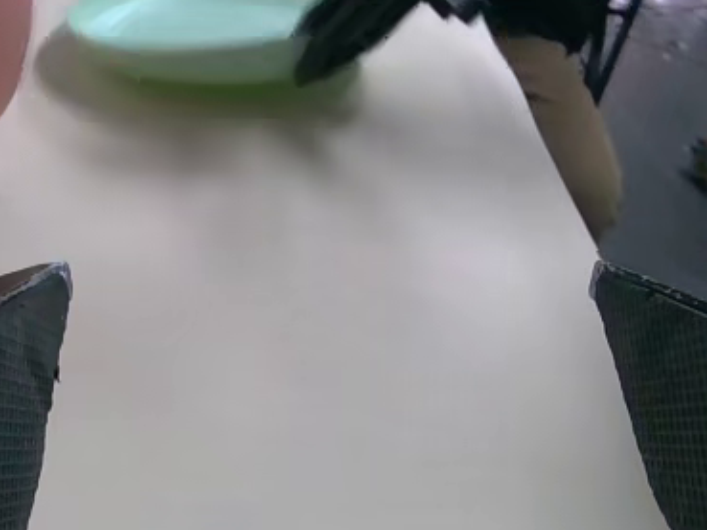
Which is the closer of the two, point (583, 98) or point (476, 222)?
point (476, 222)

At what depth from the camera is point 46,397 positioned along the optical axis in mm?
90

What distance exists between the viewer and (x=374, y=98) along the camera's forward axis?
0.43 meters

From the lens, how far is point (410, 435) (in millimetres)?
242

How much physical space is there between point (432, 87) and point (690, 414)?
0.38 metres

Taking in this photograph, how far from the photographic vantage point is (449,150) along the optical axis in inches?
15.32

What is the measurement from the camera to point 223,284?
28.7 cm

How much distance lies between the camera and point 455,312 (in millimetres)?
293

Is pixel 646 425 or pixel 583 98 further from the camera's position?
pixel 583 98

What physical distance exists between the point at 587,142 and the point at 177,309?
0.76 metres

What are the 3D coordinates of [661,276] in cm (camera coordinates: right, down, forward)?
(3.5, 0.1, 9.2)

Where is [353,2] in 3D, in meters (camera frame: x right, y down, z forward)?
(0.000, -0.128, 0.364)

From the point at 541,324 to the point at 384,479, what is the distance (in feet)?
0.32

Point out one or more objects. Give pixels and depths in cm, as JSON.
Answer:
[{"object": "green plate", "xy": [196, 20], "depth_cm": 48.5}]

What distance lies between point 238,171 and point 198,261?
0.07 metres

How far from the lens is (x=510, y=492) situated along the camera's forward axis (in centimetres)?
23.1

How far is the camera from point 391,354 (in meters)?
0.27

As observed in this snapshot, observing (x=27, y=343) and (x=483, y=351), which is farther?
(x=483, y=351)
